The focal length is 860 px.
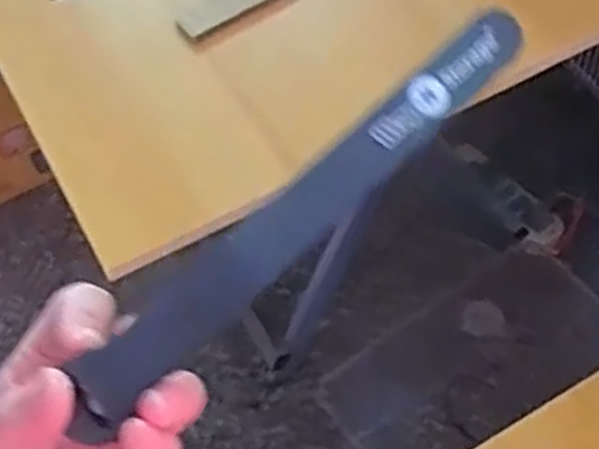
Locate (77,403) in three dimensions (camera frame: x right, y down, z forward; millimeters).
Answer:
(-69, 56, 273)

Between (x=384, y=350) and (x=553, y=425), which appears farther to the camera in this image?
(x=384, y=350)

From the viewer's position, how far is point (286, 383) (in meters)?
1.016

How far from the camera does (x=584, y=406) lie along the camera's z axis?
1.491 feet

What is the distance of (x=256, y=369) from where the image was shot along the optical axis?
3.426 ft

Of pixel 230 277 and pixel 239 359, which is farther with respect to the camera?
pixel 239 359

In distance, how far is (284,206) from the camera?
0.938ft

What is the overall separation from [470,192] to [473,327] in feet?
0.618

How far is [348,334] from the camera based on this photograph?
1.042 m

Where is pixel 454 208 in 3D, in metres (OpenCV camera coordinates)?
(0.203, -0.021, 1.116)

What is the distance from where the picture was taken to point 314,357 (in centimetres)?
103.0

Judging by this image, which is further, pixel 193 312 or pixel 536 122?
pixel 536 122

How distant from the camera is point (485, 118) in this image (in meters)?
1.378

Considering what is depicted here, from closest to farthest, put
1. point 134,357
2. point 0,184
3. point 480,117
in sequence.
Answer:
point 134,357 → point 0,184 → point 480,117

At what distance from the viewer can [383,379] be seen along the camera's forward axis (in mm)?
1029

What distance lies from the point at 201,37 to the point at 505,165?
0.893 m

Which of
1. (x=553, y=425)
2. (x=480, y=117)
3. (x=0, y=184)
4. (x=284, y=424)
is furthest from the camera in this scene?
(x=480, y=117)

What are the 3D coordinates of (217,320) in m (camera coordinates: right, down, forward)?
(-0.026, 0.031, 0.278)

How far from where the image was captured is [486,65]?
0.983 feet

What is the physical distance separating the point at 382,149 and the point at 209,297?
0.076 metres

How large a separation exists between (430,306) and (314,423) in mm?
202

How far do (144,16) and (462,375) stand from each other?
24.27 inches

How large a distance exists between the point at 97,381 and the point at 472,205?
901mm
